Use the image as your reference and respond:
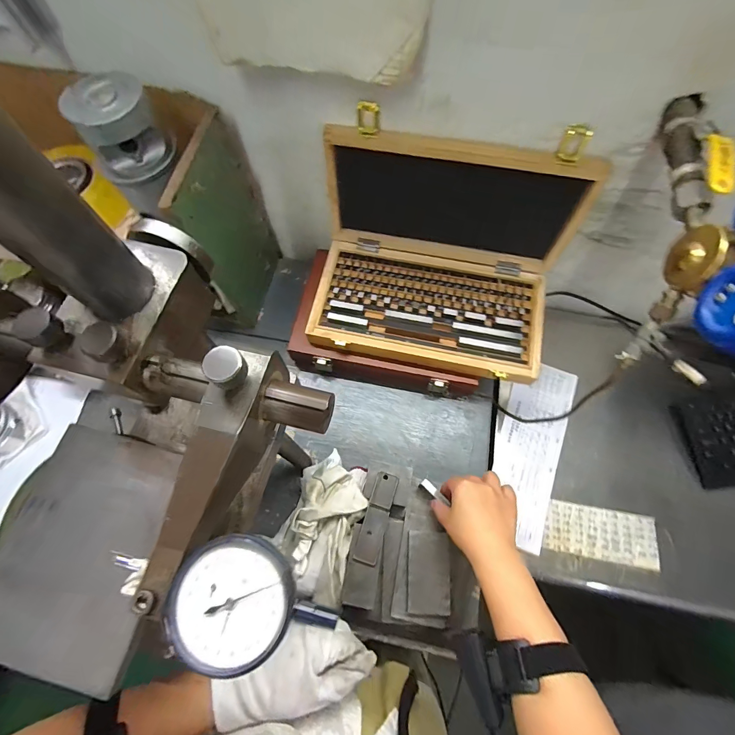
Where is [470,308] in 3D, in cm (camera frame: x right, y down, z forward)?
(15.6, -8.8, 55.4)

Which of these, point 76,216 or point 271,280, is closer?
point 76,216

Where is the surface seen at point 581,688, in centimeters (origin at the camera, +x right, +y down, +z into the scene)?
(16.7, 25.2, 28.7)

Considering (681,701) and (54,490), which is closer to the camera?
(54,490)

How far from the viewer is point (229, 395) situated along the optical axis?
195mm

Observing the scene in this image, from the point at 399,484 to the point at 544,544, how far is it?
260mm

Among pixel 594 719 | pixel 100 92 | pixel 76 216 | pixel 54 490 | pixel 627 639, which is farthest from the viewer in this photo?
pixel 627 639

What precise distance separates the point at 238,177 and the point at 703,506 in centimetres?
86.8

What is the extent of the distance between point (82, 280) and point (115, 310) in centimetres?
2.2

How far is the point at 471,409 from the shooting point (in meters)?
0.586

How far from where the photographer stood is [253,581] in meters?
0.168

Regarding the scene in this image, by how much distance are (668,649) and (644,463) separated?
2.247 ft

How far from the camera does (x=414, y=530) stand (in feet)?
1.547

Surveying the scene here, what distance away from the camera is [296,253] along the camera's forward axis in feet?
2.304

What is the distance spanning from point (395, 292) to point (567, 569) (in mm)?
484

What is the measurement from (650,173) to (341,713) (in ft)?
2.228

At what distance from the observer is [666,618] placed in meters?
0.930

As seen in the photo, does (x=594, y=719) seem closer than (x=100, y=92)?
Yes

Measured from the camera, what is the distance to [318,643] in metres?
0.337

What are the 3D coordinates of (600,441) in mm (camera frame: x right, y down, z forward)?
(390, 125, 614)

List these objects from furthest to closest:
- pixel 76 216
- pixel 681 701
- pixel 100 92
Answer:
1. pixel 681 701
2. pixel 100 92
3. pixel 76 216

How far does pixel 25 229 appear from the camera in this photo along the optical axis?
16.5cm

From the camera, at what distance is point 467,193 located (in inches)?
23.73
